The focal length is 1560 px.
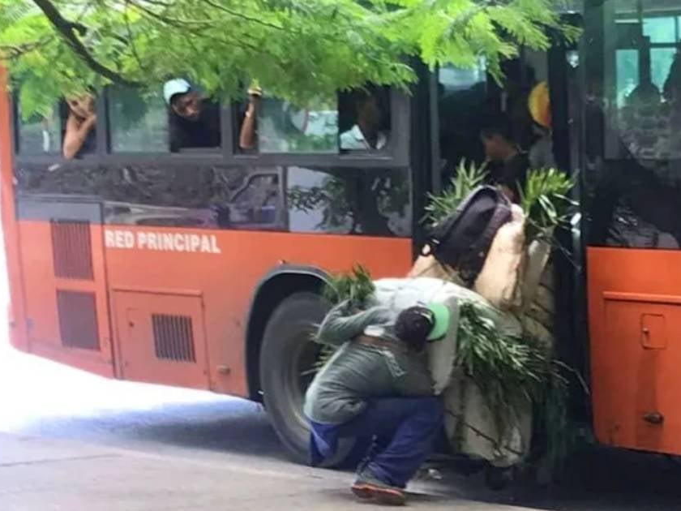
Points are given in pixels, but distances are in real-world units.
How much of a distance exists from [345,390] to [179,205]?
9.21ft

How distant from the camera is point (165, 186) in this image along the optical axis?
1015 centimetres

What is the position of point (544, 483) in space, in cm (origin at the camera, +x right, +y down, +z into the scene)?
(110, 123, 841)

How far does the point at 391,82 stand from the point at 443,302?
1292mm

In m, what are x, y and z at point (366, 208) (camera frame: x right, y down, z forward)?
(0.15, -0.27, 8.93)

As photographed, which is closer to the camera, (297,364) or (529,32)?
(529,32)

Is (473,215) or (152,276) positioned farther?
(152,276)

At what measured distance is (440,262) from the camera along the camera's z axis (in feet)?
26.3

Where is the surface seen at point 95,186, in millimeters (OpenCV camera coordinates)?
(-1665, -471, 10701)

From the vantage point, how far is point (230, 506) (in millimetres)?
7426

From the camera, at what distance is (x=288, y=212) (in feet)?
30.8

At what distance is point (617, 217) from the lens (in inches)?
303

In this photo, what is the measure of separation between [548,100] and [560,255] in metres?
0.85

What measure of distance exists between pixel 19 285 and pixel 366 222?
3.76 metres

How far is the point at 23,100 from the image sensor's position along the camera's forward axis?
8.72m

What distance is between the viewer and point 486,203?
311 inches

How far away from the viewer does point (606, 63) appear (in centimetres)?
773

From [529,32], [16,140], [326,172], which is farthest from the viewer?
[16,140]

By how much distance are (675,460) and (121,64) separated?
3.62 meters

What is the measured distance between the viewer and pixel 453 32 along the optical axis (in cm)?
761

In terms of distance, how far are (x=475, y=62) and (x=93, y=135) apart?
142 inches

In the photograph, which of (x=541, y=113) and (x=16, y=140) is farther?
(x=16, y=140)

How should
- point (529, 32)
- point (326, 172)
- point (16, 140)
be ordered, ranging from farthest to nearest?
point (16, 140) > point (326, 172) > point (529, 32)
